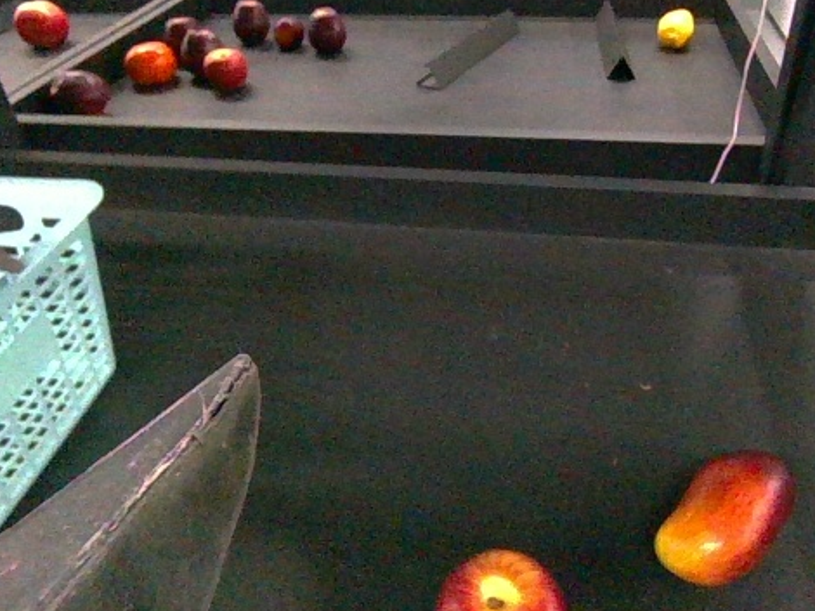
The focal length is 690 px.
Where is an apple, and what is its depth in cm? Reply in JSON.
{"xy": [498, 596], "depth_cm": 41.3}
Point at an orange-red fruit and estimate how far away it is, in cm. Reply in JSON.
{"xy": [148, 65], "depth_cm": 123.5}
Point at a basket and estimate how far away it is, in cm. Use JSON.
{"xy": [21, 342], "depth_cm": 49.4}
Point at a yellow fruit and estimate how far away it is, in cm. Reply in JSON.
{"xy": [677, 23], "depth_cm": 127.7}
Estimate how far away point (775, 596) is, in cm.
45.8
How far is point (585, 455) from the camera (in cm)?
56.3
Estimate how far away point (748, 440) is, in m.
0.571
